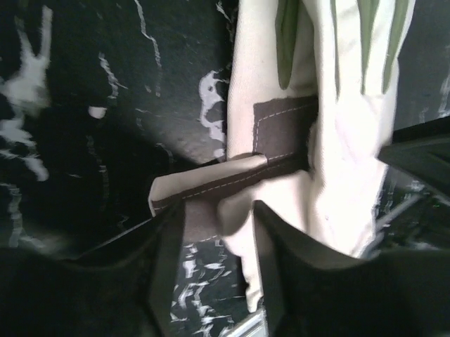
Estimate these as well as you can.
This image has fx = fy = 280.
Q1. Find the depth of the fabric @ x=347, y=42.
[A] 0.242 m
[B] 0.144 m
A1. B

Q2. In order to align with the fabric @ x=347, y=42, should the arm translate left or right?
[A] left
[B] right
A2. B

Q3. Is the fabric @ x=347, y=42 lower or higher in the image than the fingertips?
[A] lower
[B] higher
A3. B

